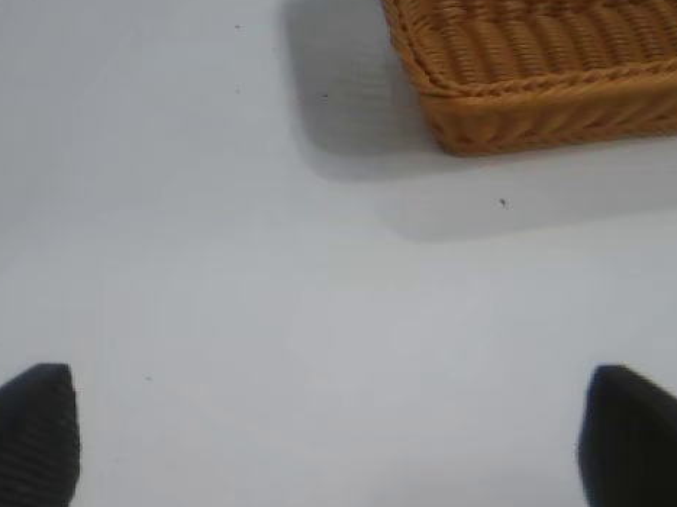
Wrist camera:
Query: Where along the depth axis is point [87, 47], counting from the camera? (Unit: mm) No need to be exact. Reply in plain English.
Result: 511 mm from the camera.
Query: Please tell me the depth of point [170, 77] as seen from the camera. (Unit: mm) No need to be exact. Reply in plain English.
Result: Estimated at 492 mm.
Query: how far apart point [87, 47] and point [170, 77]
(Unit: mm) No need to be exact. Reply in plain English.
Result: Best guess: 68 mm.
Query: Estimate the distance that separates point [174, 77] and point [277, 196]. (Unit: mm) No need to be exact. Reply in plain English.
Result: The distance is about 125 mm.
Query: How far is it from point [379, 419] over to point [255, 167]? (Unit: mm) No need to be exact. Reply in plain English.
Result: Best guess: 174 mm.
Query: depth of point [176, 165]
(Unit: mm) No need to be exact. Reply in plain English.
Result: Estimated at 446 mm.
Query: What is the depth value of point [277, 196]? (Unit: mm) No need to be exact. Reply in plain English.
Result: Roughly 432 mm.
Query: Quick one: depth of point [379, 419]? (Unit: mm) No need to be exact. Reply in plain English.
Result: It's roughly 351 mm from the lens.
